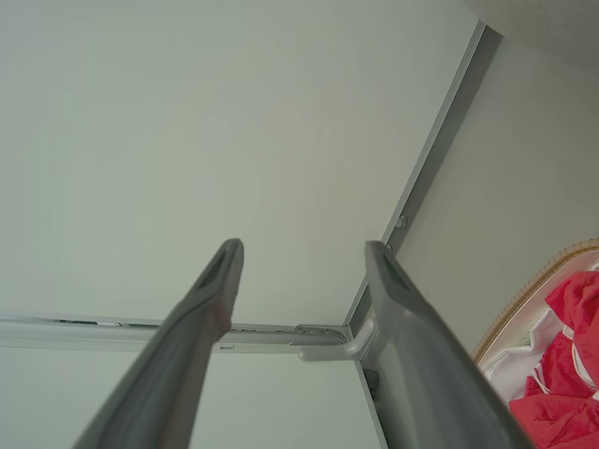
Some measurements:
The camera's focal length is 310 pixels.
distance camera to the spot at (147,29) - 46.5 centimetres
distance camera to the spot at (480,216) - 55.7 centimetres
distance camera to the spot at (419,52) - 53.4 centimetres
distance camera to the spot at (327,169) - 63.7 centimetres
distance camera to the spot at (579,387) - 29.3 centimetres
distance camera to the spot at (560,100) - 43.1 centimetres
